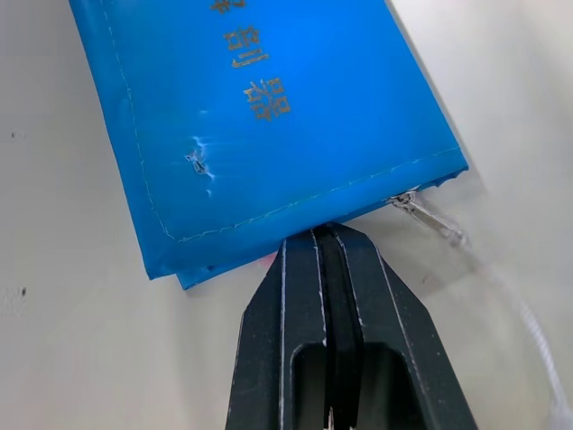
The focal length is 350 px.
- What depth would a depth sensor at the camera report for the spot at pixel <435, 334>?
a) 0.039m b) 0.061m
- b
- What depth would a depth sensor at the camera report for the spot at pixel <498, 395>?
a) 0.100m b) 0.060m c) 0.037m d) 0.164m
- a
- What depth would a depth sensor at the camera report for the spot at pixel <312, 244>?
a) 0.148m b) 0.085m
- b
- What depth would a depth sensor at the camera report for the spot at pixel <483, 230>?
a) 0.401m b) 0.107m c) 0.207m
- b
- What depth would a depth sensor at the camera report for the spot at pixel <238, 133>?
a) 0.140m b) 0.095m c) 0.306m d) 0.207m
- b
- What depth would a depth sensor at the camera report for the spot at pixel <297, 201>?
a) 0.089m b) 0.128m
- a
